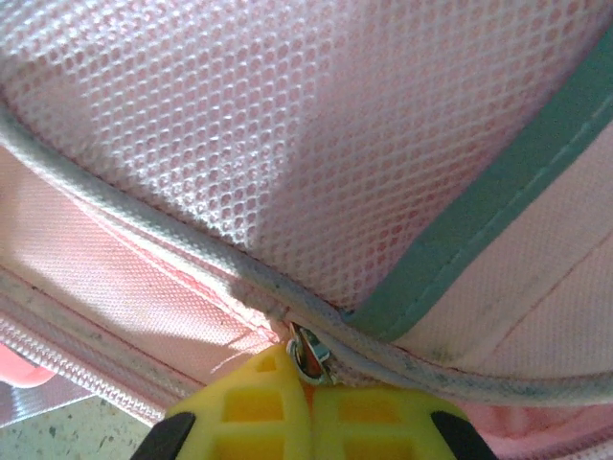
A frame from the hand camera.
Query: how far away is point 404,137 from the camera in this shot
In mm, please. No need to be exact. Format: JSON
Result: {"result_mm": 66}
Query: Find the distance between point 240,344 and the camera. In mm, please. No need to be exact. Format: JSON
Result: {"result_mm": 109}
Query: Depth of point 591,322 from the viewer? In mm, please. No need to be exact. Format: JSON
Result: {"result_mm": 76}
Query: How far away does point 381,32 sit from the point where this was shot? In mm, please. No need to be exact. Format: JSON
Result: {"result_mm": 62}
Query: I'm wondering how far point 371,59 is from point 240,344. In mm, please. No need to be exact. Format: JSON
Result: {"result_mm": 82}
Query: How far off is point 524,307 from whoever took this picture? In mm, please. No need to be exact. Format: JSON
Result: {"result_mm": 75}
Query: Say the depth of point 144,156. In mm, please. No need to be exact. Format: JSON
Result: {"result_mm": 69}
